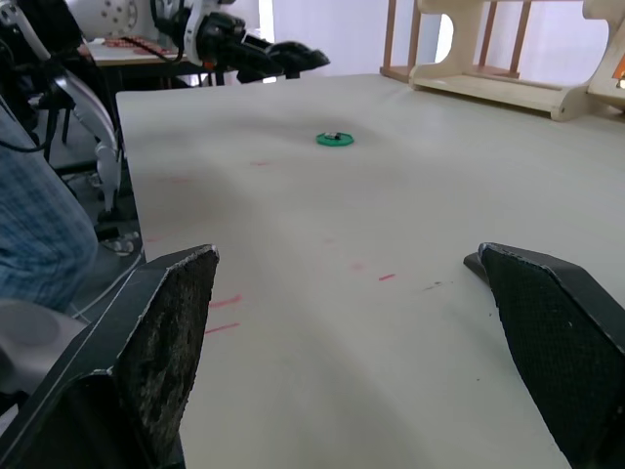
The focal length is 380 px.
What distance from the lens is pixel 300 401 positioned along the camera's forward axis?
0.17 metres

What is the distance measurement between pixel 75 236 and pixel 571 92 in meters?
0.91

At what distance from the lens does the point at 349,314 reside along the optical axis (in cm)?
22.7

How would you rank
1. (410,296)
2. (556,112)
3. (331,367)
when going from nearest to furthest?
(331,367), (410,296), (556,112)

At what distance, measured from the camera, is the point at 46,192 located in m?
0.66

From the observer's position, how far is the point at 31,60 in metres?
0.39

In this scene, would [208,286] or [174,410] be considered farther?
[208,286]

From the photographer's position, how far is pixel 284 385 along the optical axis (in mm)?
181

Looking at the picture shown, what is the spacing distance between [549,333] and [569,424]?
1.6 centimetres

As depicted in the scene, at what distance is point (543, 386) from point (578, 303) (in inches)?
0.80

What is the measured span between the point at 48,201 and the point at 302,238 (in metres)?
0.59

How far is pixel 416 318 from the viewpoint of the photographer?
0.22 m

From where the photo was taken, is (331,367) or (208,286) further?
(331,367)

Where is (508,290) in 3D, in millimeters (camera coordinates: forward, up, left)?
(89, -14, -45)

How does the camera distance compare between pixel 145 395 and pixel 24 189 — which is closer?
pixel 145 395

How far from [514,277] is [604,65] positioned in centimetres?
67.6

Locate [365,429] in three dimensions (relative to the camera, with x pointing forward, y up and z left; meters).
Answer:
(0.161, -0.084, -0.022)

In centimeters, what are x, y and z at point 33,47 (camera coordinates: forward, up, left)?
(38.0, 18.4, 28.3)

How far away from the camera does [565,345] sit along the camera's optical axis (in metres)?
0.07

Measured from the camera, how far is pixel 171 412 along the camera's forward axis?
0.07 metres

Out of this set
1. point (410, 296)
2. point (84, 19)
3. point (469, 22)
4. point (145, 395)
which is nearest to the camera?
point (145, 395)

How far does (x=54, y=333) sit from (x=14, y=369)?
5.0 centimetres

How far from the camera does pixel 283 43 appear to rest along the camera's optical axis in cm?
43.1
